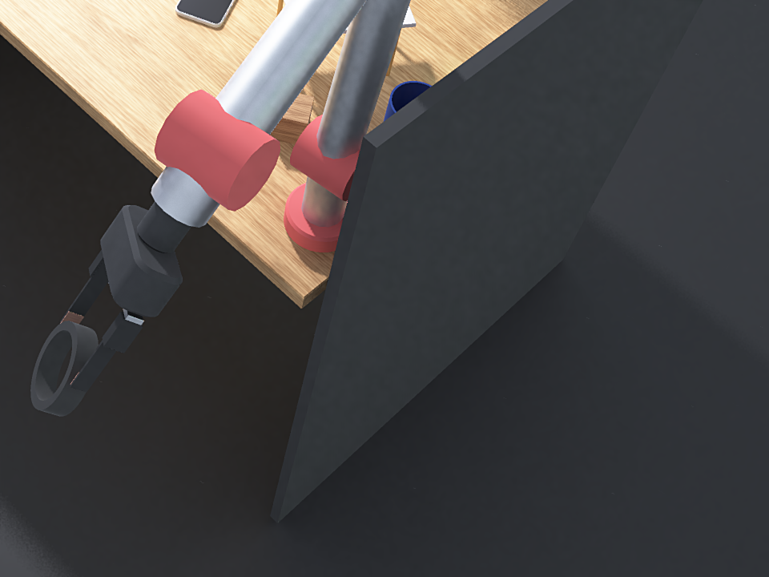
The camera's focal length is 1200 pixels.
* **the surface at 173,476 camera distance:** 2.25 metres
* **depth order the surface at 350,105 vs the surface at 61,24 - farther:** The surface at 61,24
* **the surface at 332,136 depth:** 1.52 metres
